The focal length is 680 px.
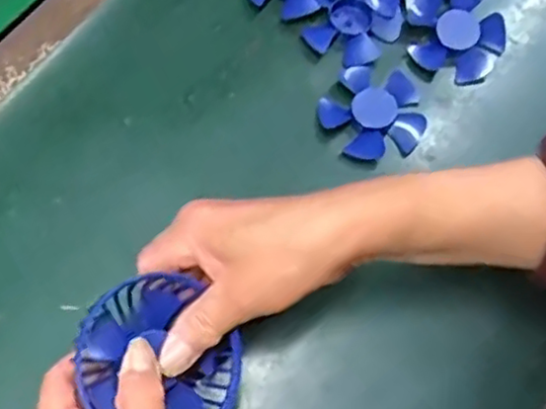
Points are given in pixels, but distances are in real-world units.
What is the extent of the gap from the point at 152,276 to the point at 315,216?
96 mm

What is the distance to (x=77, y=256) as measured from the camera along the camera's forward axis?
1.443 ft

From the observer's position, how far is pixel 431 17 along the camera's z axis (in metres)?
0.51

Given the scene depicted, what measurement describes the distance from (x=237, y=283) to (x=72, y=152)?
0.18 m

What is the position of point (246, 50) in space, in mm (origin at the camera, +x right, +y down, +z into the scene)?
(-20, -113, 499)

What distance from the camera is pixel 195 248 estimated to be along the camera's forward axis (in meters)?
0.36

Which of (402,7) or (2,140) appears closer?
(2,140)

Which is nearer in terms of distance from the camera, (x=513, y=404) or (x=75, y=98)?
(x=513, y=404)

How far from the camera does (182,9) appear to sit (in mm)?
497

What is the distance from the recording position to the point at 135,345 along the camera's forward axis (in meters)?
0.34

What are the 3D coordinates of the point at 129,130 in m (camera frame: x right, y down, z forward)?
(-0.099, -0.051, 0.465)

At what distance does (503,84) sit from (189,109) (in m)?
0.23

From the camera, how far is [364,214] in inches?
13.66

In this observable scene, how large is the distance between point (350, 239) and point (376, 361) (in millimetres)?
115

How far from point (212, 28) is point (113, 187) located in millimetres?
142

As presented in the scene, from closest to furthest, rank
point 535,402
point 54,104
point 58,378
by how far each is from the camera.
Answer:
point 58,378
point 535,402
point 54,104

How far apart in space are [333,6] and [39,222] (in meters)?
0.26

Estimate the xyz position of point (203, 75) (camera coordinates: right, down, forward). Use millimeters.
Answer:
(-50, -93, 489)

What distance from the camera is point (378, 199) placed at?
0.35 meters

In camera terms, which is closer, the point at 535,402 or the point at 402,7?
the point at 535,402

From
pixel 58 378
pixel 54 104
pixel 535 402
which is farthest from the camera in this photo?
pixel 54 104

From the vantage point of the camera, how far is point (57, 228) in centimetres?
44.3

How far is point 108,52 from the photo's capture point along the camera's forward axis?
476 millimetres
